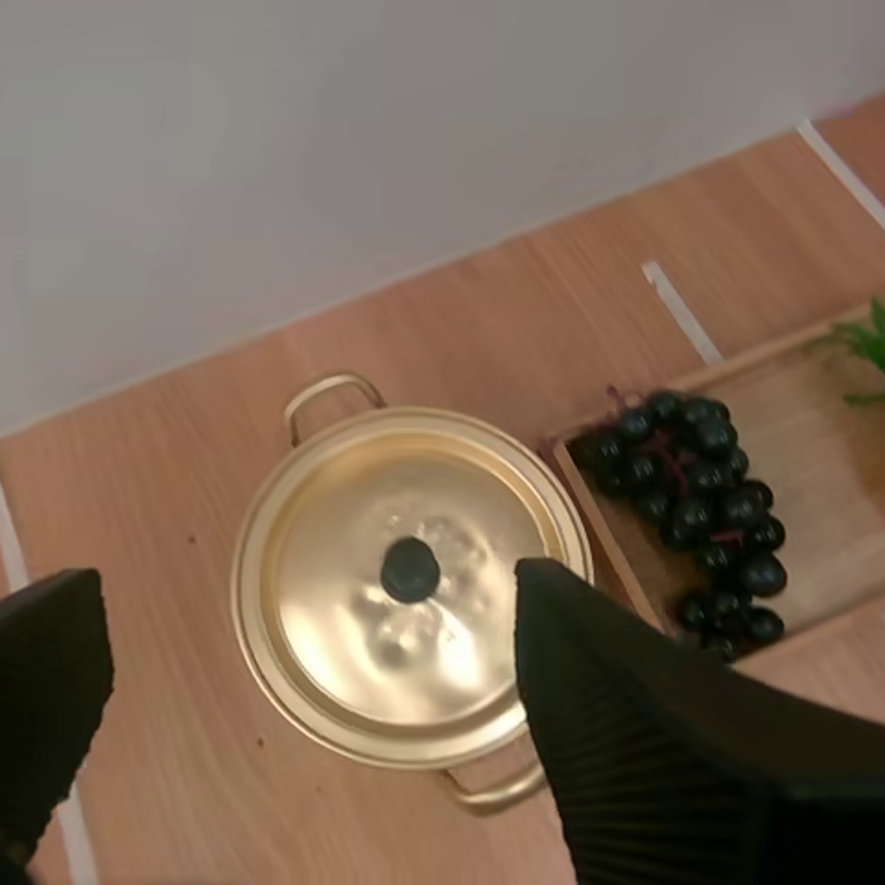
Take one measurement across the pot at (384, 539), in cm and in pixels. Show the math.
Actual span ≈ 17.1 cm
Edge pixels: (356, 760), (476, 421)
Span in the image = sqrt((476 - 356)^2 + (760 - 421)^2) = 360 px
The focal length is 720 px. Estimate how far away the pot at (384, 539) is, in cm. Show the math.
Depth = focal length * actual span / span in the image = 720 * 17.1 / 360 = 34.2 cm
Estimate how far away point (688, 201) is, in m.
0.508
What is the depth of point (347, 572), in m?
0.345
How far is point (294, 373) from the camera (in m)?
0.474
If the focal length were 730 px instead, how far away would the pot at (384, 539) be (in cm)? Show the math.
Depth = focal length * actual span / span in the image = 730 * 17.1 / 360 = 34.7 cm
